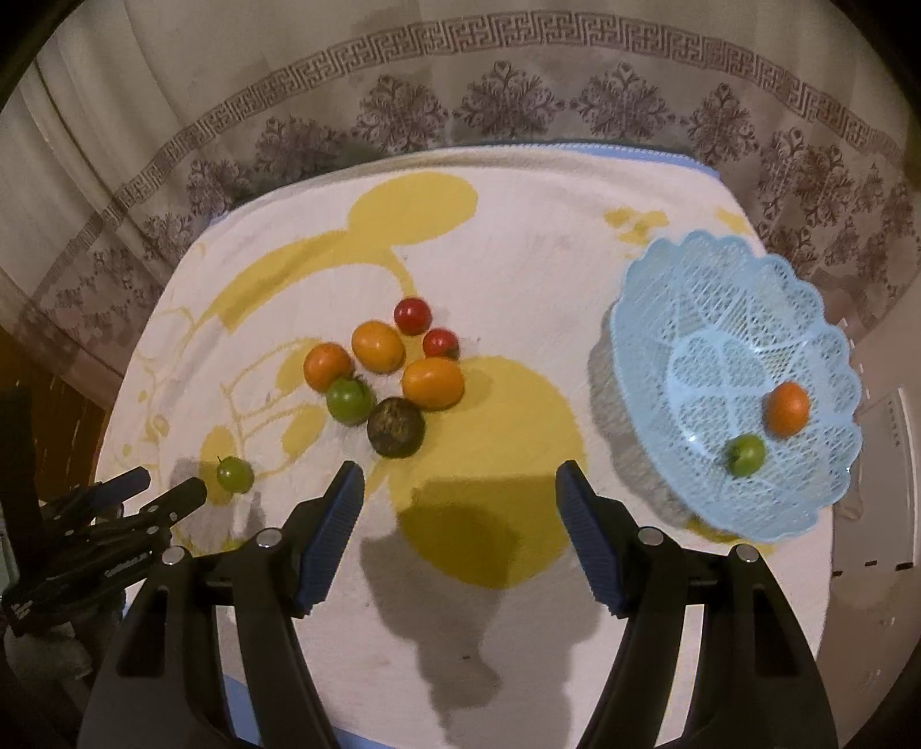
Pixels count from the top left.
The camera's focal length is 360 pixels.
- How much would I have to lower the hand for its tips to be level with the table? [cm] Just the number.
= 9.7
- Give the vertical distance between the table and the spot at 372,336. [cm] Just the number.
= 2.4
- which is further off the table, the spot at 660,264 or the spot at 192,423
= spot at 660,264
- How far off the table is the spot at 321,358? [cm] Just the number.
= 2.9
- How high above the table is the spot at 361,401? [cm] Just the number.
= 1.8
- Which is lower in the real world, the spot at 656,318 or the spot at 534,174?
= spot at 534,174
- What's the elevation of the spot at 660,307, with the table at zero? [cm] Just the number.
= 2.7
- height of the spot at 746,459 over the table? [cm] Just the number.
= 3.1
